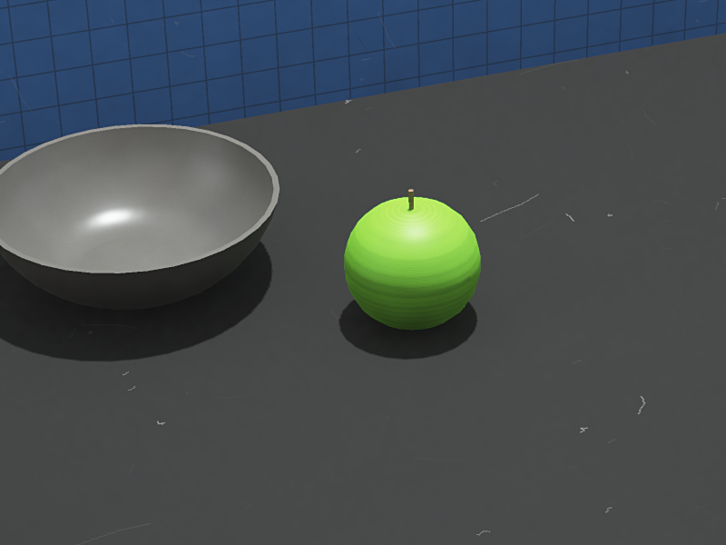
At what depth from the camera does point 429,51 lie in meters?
1.584

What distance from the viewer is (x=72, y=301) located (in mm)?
1129

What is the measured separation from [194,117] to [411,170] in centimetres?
32.2

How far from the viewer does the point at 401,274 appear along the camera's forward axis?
1.090 metres

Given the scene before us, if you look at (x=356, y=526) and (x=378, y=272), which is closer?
(x=356, y=526)

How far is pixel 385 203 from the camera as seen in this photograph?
1.118m

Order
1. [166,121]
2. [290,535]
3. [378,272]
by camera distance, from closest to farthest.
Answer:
[290,535] < [378,272] < [166,121]

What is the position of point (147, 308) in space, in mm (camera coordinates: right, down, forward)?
(-107, 18, 1141)

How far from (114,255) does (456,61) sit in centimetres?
47.1

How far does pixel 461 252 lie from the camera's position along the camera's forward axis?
1099mm

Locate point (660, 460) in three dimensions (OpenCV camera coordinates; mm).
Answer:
(134, 84, 1031)

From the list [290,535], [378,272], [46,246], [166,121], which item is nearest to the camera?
[290,535]

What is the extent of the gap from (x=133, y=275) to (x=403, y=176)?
0.217 m

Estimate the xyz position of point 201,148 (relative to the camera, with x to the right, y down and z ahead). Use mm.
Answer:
(-85, -66, 1214)

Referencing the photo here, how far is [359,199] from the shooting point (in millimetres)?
1239

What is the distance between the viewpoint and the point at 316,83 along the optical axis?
1567mm

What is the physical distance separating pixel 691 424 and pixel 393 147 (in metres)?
0.304

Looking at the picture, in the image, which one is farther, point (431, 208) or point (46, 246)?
point (46, 246)

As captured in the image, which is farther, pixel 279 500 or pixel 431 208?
pixel 431 208

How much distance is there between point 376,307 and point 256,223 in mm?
76

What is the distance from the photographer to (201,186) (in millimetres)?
1213

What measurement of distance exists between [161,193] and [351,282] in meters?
0.156

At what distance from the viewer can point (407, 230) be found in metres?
1.094
